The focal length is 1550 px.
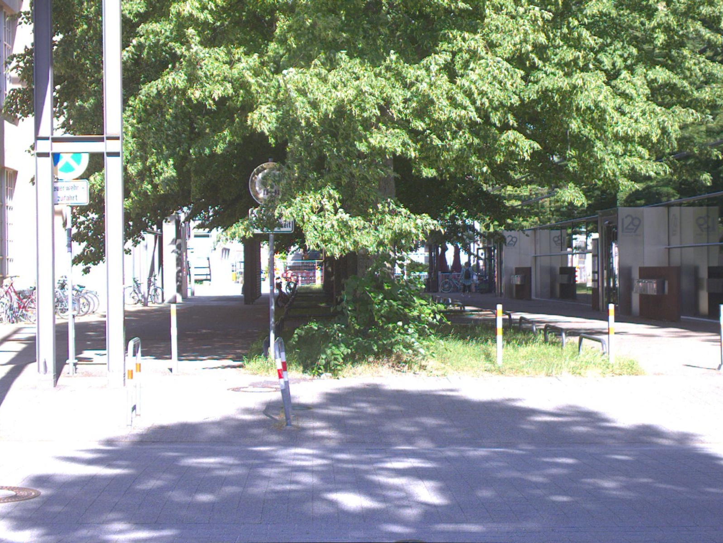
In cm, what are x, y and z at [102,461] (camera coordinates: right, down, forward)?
(-211, 154, 1262)

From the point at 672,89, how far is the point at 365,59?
9.09 metres

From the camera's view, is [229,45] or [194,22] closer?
[194,22]

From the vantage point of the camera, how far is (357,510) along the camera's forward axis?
396 inches

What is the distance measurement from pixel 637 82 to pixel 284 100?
593 centimetres

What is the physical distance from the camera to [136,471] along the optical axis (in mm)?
11922

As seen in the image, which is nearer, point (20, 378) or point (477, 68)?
point (477, 68)

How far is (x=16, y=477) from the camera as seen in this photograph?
11500 mm

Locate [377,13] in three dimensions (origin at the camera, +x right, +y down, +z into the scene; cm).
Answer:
(19, -309, 1870)

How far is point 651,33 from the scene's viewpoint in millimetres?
24914

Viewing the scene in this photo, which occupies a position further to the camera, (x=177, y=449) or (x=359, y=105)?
(x=359, y=105)

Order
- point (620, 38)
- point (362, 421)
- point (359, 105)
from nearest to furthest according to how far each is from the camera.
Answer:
point (362, 421)
point (359, 105)
point (620, 38)

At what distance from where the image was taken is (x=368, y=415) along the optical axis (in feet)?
54.3

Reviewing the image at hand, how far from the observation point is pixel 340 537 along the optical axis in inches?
361

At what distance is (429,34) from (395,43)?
1.50 feet

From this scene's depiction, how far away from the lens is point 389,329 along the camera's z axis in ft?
70.0

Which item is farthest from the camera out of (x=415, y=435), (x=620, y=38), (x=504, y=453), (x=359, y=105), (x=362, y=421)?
(x=620, y=38)

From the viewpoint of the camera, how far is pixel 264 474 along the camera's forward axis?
11834 mm

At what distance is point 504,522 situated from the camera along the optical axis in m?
9.68

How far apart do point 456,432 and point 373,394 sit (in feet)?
10.6

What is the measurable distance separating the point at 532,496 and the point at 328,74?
804 cm

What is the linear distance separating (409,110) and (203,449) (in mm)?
5485

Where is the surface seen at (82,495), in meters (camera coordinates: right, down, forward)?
(-1.93, 1.53, 10.68)
